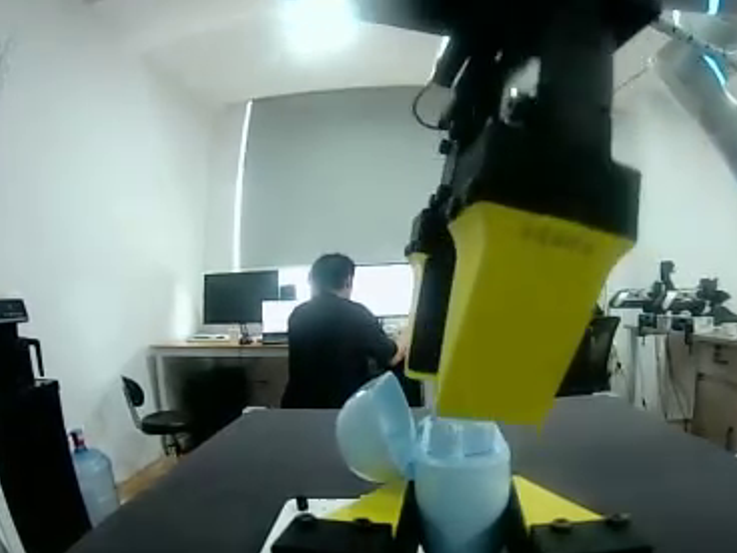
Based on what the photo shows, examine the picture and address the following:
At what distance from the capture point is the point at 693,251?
2380 millimetres

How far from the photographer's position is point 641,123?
2.540m

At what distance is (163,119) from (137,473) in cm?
211.7

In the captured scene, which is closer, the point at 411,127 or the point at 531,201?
the point at 531,201

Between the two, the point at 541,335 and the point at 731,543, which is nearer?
the point at 541,335

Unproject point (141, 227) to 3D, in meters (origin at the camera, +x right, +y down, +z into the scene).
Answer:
(-1.370, -0.317, 2.250)

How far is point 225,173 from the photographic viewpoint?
116.58 inches

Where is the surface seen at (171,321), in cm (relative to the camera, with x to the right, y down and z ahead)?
(-130.4, 25.4, 253.8)

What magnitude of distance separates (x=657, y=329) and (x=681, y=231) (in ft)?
3.617

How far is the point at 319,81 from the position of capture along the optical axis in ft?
8.986

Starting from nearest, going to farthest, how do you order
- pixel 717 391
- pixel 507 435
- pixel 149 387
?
1. pixel 507 435
2. pixel 717 391
3. pixel 149 387

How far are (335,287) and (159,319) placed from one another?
4.271ft

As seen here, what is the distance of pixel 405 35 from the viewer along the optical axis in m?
2.189

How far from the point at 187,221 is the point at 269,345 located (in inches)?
47.44

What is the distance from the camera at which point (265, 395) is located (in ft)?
8.864

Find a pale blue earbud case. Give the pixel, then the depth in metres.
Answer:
(451, 483), 0.089 metres

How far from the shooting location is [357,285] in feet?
8.173

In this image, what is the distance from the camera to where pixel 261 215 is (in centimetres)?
290.3
